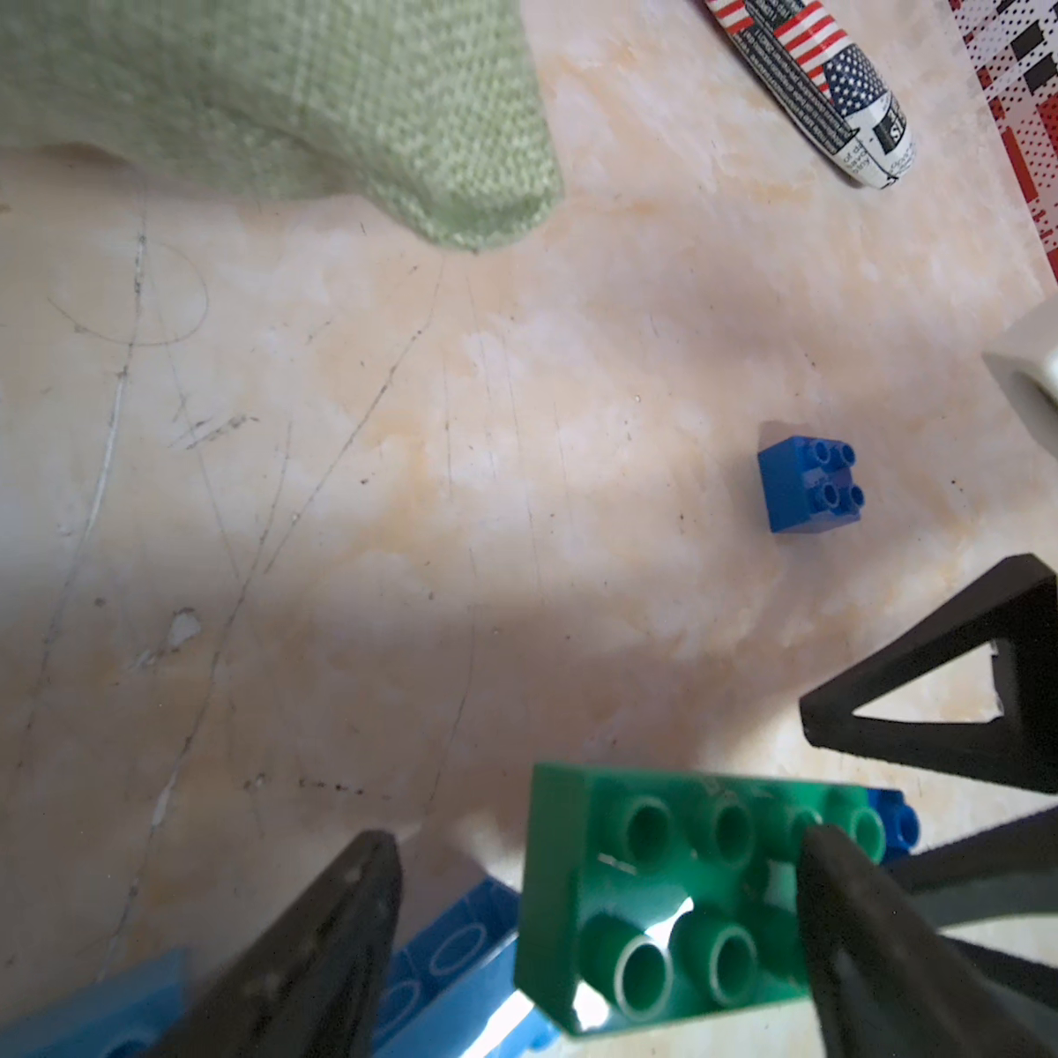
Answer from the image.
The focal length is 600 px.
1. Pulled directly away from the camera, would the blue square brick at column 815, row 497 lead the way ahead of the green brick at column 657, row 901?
yes
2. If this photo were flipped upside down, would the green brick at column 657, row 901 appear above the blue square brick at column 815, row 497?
yes
